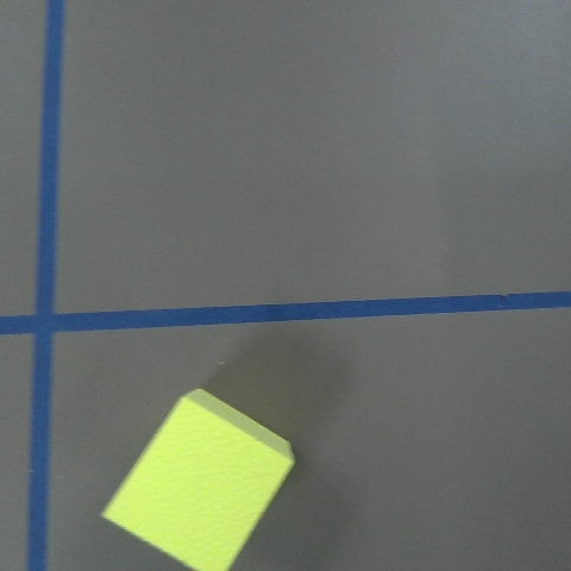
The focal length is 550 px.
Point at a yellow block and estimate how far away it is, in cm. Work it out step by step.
Location: (202, 482)
Opposite edges: (146, 448), (258, 518)
Size in the image = √((258 − 146)² + (518 − 448)²) = 132 px
True size ≈ 5.9 cm
Distance = focal length × true size / size in the image = 550 × 5.9 / 132 = 24.6 cm
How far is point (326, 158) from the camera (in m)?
0.33
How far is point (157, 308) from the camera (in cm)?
31.3
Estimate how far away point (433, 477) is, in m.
0.33
